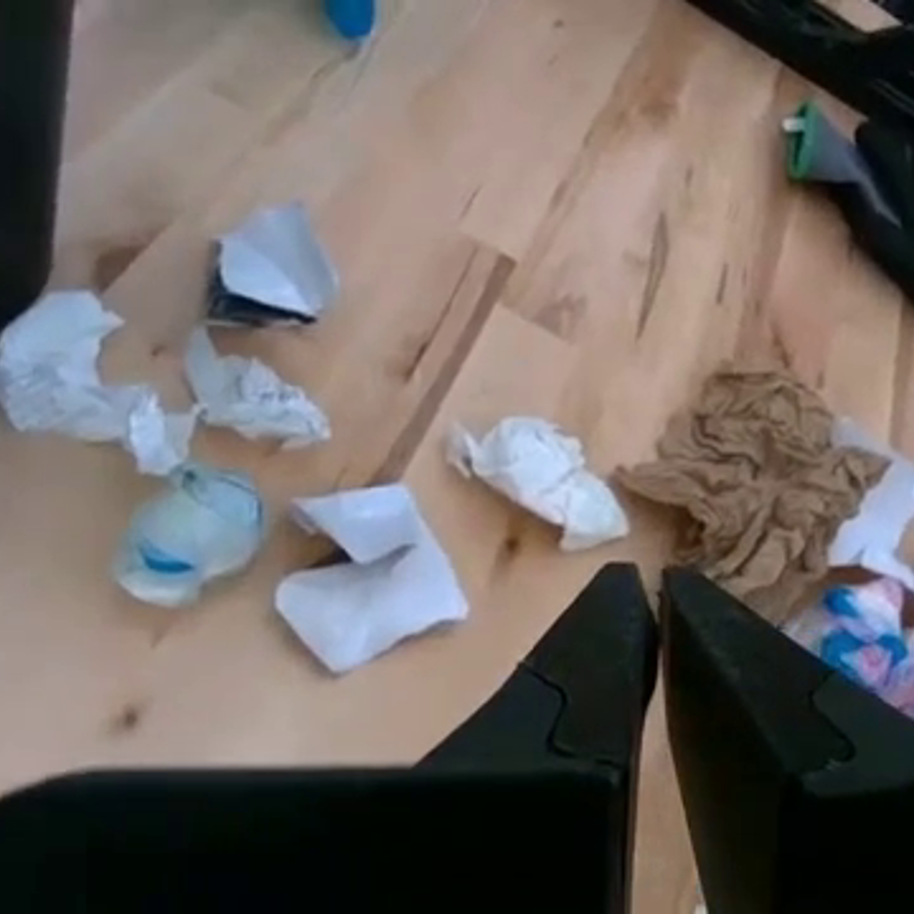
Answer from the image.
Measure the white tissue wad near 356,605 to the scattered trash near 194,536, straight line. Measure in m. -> 0.059 m
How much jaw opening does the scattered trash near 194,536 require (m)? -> 0.032 m
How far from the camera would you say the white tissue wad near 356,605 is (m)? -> 0.284 m
